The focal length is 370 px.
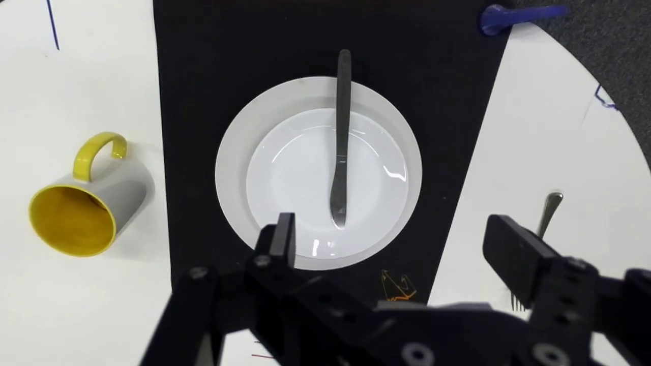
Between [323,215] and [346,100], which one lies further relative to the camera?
[323,215]

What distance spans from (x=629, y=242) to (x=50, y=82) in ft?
2.424

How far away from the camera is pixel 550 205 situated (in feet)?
1.577

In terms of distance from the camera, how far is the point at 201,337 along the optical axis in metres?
0.085

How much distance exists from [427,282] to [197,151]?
0.348m

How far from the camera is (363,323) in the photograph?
0.278 feet

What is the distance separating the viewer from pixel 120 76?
0.388 m

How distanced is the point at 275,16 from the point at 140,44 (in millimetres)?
140

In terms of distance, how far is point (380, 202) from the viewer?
0.445m

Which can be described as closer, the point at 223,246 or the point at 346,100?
the point at 346,100

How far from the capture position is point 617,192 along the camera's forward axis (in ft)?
1.572

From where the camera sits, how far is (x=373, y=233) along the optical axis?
45.4 cm

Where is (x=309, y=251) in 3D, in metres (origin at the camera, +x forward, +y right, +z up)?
(0.461, -0.022, -0.084)

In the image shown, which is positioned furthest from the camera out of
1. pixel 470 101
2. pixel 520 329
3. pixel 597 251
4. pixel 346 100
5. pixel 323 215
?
pixel 597 251

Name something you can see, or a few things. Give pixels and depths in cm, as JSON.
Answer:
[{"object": "knife", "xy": [342, 140], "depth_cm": 39.5}, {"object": "small plate", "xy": [297, 170], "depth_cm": 42.8}]

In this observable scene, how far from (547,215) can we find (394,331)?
48.9 centimetres

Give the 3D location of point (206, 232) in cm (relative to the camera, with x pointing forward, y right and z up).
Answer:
(46.9, -15.2, -6.1)

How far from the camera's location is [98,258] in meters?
0.478
